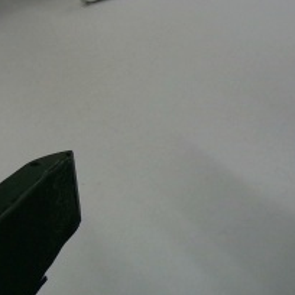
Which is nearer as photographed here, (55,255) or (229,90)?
(55,255)

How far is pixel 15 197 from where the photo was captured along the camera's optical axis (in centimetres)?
6.9

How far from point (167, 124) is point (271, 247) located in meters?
0.084

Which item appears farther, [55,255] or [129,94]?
[129,94]

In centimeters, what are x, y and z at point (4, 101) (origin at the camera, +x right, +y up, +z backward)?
(-9.6, 3.2, -23.3)

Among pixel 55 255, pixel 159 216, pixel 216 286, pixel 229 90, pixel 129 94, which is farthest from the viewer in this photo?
pixel 129 94

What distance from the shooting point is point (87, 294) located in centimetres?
13.9

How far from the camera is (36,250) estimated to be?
74mm

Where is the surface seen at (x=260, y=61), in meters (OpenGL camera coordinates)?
(0.066, 0.050, -0.174)

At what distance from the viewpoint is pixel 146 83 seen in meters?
0.196

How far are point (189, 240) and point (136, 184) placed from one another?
41 mm

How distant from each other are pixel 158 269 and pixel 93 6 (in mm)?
219

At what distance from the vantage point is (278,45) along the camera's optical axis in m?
0.176

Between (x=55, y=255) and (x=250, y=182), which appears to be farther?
(x=250, y=182)

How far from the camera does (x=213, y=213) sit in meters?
0.138

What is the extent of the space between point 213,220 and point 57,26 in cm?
21.1

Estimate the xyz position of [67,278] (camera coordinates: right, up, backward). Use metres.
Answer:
(-0.034, -0.057, -0.147)

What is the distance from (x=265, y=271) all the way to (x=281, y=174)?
4.3 cm

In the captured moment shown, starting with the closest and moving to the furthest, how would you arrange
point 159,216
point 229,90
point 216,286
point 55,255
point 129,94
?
point 55,255, point 216,286, point 159,216, point 229,90, point 129,94

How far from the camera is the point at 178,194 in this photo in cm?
14.9

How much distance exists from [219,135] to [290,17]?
9.6cm

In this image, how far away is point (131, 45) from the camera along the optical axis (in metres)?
0.222

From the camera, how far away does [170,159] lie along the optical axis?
16.0cm
